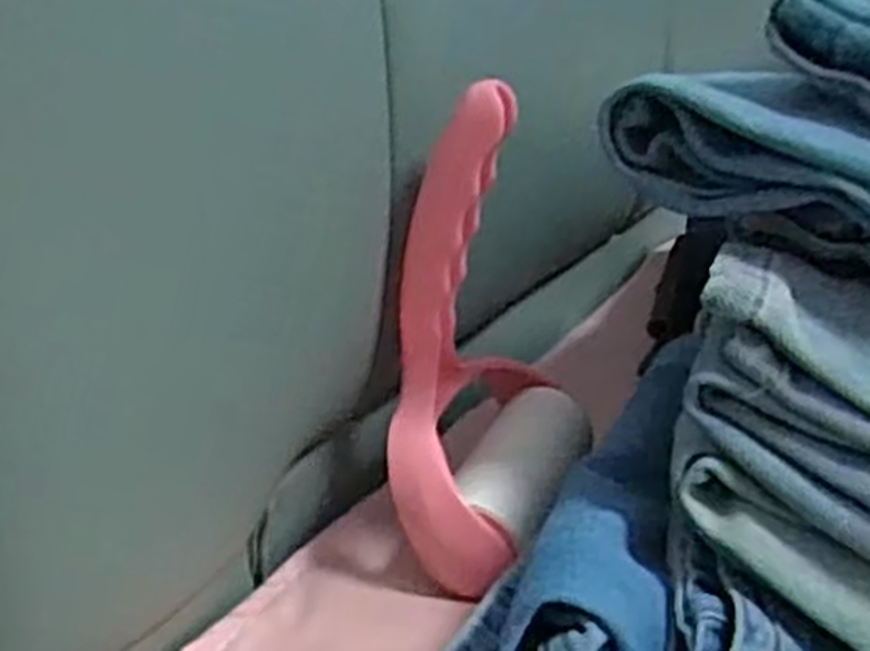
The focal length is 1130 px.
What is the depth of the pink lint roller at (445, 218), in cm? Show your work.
Edge pixels: (511, 86), (468, 599)
Actual size ~ 19.1 cm
Apparent size = sqrt((511 - 468)**2 + (599 - 86)**2) = 515 px
Depth = focal length * actual size / apparent size = 1130 * 19.1 / 515 = 41.9 cm
